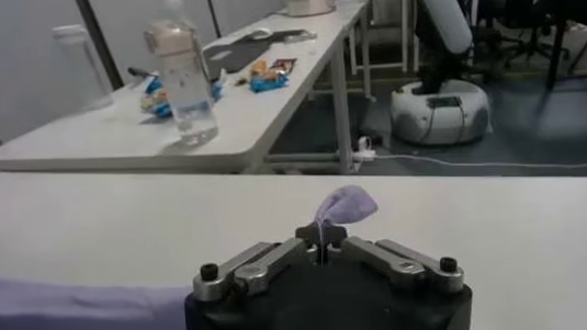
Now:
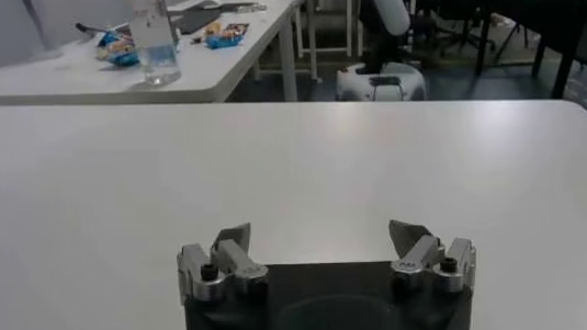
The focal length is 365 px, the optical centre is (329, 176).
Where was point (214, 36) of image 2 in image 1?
[258, 78]
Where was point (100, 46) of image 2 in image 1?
[146, 93]
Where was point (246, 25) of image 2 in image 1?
[293, 61]
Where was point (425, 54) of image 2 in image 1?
[487, 67]
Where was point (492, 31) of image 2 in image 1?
[566, 38]
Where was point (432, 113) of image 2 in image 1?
[514, 198]
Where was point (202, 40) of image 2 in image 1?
[247, 80]
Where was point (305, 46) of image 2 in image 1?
[358, 63]
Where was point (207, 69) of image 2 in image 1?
[247, 123]
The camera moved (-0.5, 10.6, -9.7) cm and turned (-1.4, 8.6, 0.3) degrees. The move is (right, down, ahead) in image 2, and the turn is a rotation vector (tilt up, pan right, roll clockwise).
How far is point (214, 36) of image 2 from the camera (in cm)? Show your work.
Same point in image 1: (258, 78)
Lens distortion: small
Without the rotation = (258, 78) rotated by (1.4, -8.6, -0.3) degrees = (198, 65)
Disparity in y = 65 − 36 = 29 px
Pixels from centre = 65 − 176 = -111 px
Depth = (focal length × move down − pixels from centre × move ahead) ÷ disparity = (365 × 10.6 − (-111) × (-9.7)) ÷ 29 = (3869 − 1076.7) ÷ 29 = 2792.3 ÷ 29 = 96.3 cm
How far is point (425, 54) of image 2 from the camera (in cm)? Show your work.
Same point in image 1: (487, 67)
Lens distortion: small
Without the rotation = (487, 67) rotated by (1.4, -8.6, -0.3) degrees = (426, 62)
Disparity in y = 62 − 54 = 8 px, too small to triangulate
Estimated depth ≈ 352.0 cm
